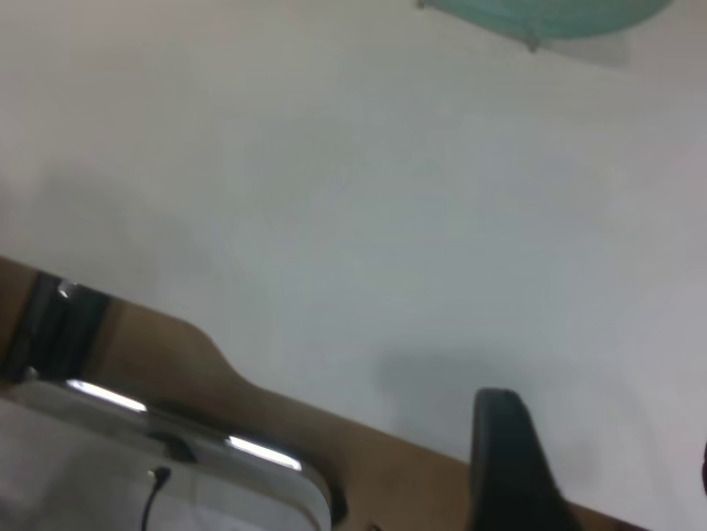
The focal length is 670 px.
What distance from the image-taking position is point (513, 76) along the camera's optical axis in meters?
0.474

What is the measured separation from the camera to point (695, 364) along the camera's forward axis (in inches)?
17.80

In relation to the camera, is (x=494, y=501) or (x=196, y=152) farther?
(x=196, y=152)

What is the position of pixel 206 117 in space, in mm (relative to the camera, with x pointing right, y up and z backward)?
(-100, 108, -475)

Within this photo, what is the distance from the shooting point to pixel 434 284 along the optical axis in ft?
1.511

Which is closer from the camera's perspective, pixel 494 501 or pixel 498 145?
pixel 494 501

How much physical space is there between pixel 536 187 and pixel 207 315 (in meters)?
0.243

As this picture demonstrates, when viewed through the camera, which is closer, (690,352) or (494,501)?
(494,501)

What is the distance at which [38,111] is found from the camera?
478mm

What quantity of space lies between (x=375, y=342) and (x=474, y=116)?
0.172m

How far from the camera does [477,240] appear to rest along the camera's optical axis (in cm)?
46.3

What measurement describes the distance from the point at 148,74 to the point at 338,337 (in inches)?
9.02

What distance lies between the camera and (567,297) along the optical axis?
1.504ft

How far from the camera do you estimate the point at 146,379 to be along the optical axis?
1.293 meters

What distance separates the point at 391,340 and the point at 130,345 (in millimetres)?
995

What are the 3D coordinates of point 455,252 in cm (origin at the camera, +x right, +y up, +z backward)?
(7.5, 1.3, -46.3)

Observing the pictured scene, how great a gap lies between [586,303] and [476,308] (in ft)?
0.241

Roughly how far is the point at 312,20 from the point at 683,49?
261mm

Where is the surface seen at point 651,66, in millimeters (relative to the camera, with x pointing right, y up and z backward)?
(212, 142, -473)

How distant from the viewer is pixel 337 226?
466 mm

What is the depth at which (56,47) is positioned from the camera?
481 mm
